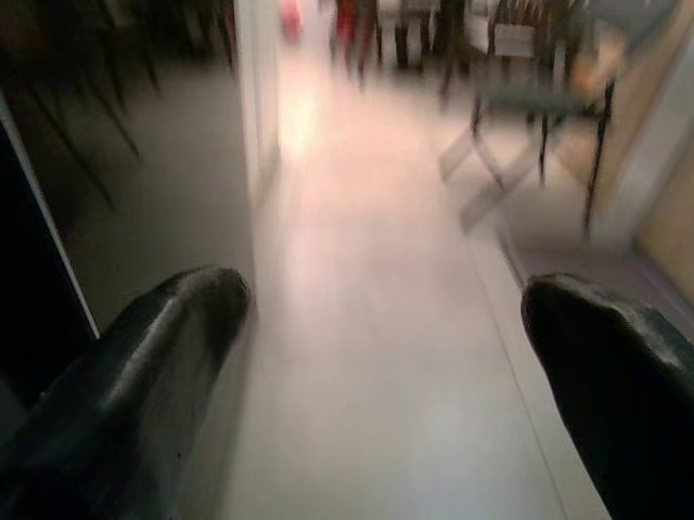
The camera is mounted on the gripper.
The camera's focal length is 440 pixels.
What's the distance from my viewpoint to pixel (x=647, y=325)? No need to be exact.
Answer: 7 centimeters
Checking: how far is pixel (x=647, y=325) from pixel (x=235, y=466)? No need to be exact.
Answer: 84 centimeters
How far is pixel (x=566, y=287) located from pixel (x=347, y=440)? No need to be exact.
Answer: 82 centimeters
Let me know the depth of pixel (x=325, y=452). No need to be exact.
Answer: 81 centimeters
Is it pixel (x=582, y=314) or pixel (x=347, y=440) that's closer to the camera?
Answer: pixel (x=582, y=314)
